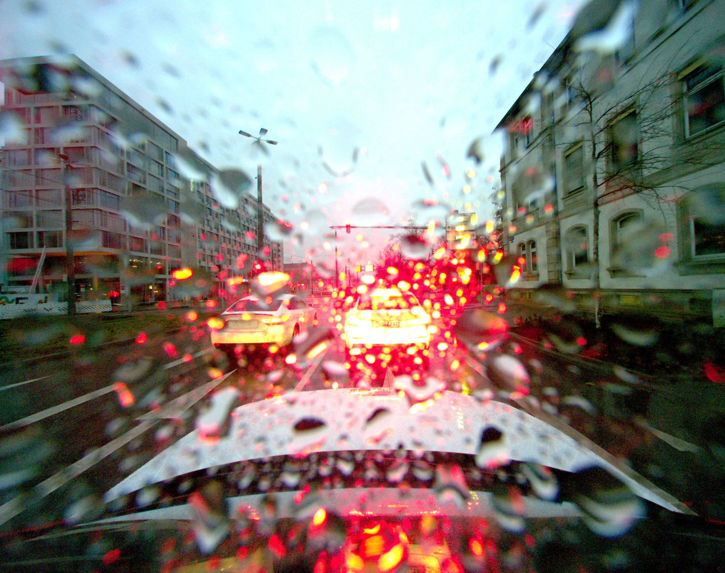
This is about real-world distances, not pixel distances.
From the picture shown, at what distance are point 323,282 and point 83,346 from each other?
42.7m

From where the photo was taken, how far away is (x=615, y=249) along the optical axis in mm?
10751

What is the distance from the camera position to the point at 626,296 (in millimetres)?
10605

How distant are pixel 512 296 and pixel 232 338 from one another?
17.8 m

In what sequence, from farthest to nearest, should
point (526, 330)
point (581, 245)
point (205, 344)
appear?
point (581, 245) > point (526, 330) > point (205, 344)

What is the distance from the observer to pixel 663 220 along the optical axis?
891cm

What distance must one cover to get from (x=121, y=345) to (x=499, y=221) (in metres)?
17.8

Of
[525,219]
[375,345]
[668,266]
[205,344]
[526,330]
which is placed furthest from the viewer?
[525,219]

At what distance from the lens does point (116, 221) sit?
4361 centimetres

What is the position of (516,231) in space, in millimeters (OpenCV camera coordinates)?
(9589, -3382, 17495)

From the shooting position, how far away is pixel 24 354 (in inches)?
259

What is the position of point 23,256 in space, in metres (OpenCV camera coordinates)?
(-54.28, -4.35, 42.84)

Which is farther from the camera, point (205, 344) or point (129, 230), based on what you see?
point (129, 230)

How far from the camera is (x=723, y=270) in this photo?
7435mm

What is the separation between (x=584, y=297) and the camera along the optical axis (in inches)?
501

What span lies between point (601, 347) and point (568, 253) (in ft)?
31.7

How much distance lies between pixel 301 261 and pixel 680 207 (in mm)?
45977

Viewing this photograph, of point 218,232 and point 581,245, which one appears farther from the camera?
point 218,232

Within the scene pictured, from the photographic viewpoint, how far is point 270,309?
5972 millimetres

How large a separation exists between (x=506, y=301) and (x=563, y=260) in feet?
12.2

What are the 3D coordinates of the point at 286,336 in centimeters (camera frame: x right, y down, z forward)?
(-182, 115, 609)

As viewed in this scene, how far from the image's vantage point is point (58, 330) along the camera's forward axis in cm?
1224

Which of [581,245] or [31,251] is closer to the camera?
[581,245]
